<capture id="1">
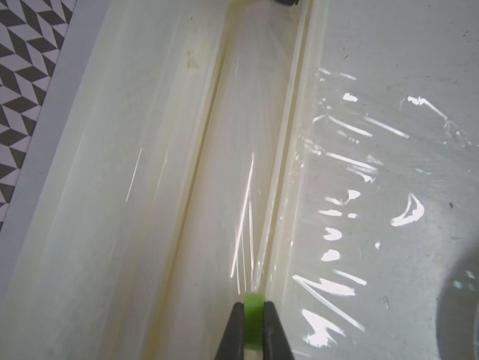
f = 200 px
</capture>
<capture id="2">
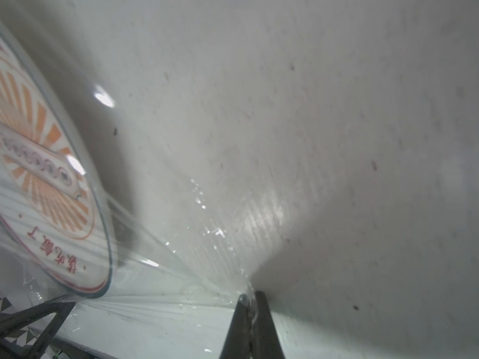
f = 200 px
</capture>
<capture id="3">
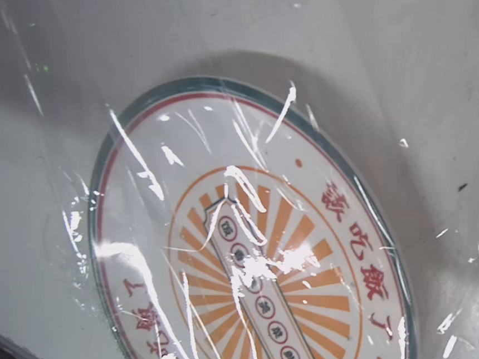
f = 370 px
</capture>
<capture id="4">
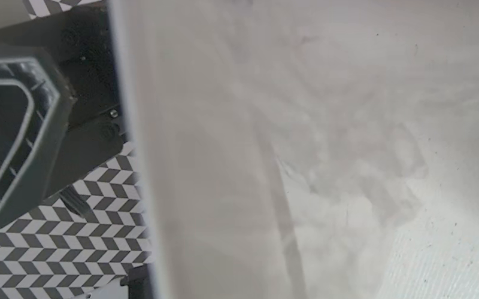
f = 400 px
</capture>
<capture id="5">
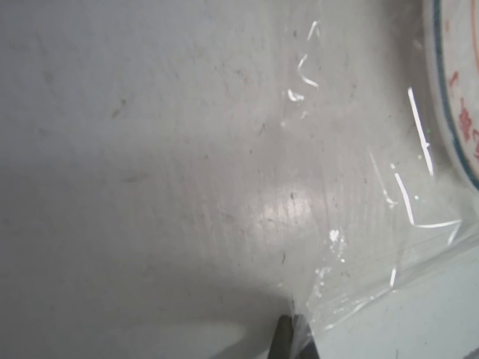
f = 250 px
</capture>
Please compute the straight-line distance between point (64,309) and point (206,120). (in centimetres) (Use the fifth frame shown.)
About 6.3 centimeters.
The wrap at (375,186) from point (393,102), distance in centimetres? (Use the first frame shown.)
Best guess: 7.1 centimeters.
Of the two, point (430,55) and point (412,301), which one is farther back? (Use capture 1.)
Point (430,55) is more distant.
